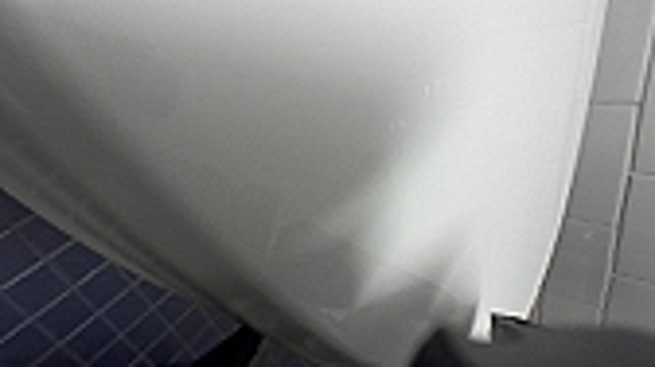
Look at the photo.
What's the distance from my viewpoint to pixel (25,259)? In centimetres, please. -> 40.7 cm
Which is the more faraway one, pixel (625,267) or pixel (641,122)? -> Pixel (625,267)
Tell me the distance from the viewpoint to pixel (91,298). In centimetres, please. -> 46.4 cm
